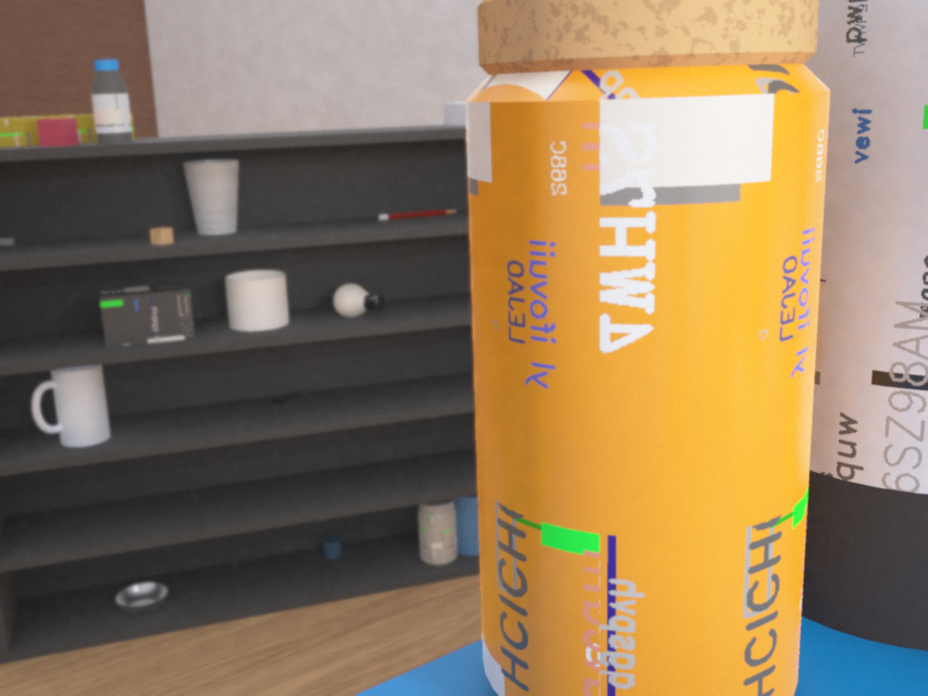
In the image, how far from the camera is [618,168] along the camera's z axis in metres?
0.173

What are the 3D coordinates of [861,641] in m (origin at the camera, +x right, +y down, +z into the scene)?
(0.097, 0.072, 0.248)

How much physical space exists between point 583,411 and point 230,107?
3975mm

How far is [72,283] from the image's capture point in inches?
62.04

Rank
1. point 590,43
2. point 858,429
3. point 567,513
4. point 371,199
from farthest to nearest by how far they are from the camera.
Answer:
1. point 371,199
2. point 858,429
3. point 567,513
4. point 590,43

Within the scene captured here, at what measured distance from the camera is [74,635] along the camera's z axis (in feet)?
5.051

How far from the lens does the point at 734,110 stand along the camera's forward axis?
0.560ft

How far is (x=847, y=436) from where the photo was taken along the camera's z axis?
24.1 centimetres

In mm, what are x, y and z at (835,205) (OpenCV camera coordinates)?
(85, -33, 232)

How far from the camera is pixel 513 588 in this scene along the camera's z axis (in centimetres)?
20.8

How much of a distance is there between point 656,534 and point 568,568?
0.019 metres

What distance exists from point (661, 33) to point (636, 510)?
8.5 centimetres

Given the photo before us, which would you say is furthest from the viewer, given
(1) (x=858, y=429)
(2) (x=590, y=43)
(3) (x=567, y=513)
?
(1) (x=858, y=429)

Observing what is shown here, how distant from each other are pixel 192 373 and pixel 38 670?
1.636 ft

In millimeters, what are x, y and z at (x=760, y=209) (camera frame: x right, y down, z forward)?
(52, -24, 177)

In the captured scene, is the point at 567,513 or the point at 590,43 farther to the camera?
the point at 567,513

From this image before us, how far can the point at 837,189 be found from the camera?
0.757ft

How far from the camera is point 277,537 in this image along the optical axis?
1779mm

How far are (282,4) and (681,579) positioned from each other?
3.831 metres

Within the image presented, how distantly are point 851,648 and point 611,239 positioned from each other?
13.3 cm

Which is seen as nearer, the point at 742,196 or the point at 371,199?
the point at 742,196

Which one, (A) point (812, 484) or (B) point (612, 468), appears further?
(A) point (812, 484)

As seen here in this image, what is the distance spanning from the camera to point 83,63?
3.753 metres
